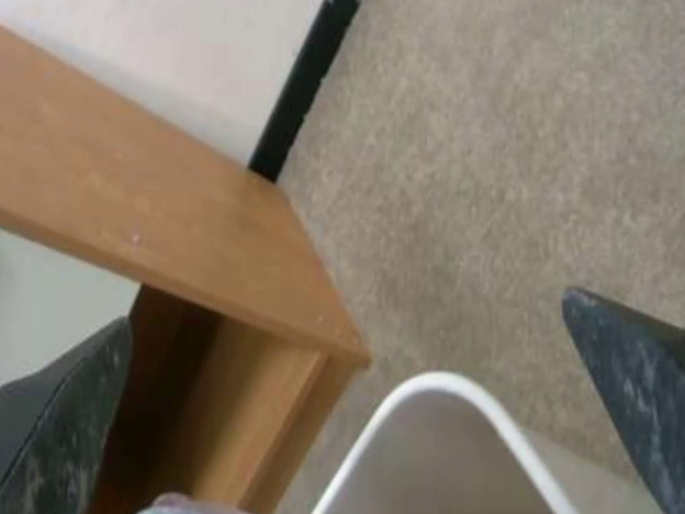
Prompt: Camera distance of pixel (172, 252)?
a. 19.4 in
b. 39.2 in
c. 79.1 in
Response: a

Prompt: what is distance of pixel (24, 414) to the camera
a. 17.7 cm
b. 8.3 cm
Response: b

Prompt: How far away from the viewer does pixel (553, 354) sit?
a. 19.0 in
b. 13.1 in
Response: a

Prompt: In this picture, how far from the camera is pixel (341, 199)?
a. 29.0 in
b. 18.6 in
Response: a

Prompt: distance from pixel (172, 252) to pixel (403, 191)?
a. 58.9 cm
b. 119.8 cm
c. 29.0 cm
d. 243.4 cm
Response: c

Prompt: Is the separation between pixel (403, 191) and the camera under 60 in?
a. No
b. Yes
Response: b

